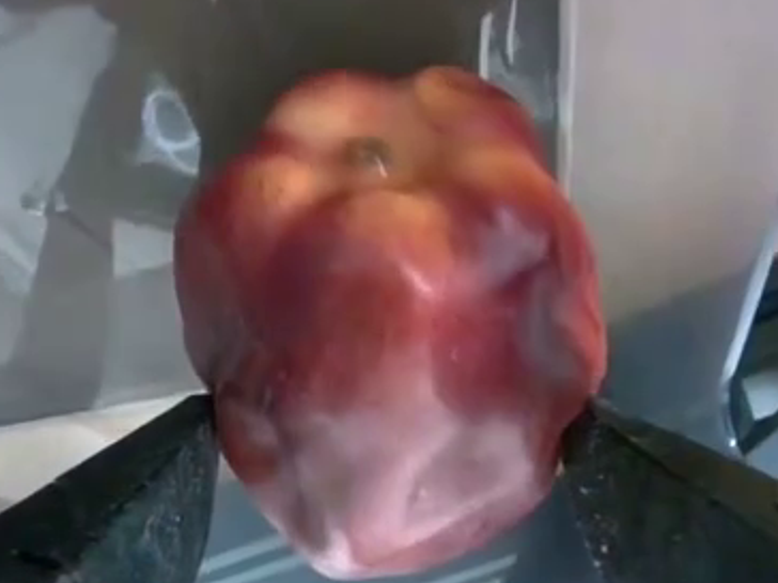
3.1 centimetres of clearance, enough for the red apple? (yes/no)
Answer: No.
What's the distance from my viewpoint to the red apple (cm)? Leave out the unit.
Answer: 8.4
